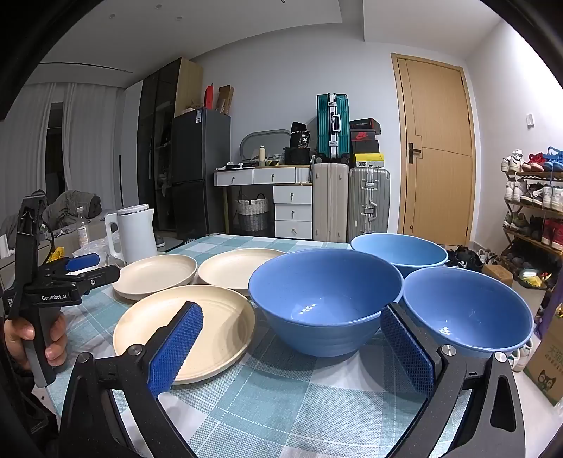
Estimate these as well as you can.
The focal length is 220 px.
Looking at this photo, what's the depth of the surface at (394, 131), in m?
Measured from the camera, the surface at (394, 131) is 2.063 m away.
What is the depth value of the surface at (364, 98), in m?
The distance between the lens and the surface at (364, 98) is 2.015 m.
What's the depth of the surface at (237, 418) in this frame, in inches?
The surface at (237, 418) is at a depth of 5.8 in.
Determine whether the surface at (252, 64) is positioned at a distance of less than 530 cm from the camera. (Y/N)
Y
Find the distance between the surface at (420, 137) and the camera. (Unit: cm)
The camera is separated from the surface at (420, 137) by 200.2 cm.
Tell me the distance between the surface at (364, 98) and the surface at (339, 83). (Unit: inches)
Taking depth into account, the surface at (364, 98) and the surface at (339, 83) are 13.9 in apart.
